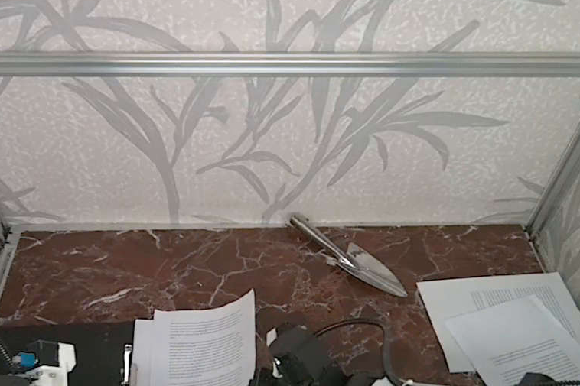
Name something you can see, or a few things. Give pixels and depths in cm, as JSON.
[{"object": "silver metal trowel", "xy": [351, 257], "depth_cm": 117.6}]
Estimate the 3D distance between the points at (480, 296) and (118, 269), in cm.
73.7
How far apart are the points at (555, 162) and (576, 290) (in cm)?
26.5
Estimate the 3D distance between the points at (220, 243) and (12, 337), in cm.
45.8
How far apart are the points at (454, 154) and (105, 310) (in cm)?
77.1
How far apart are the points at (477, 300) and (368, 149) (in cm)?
37.1
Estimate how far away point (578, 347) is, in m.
1.046
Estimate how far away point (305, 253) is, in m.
1.200
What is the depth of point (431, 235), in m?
1.240
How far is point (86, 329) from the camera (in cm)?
107.7
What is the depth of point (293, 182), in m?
1.197
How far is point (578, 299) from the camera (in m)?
1.140
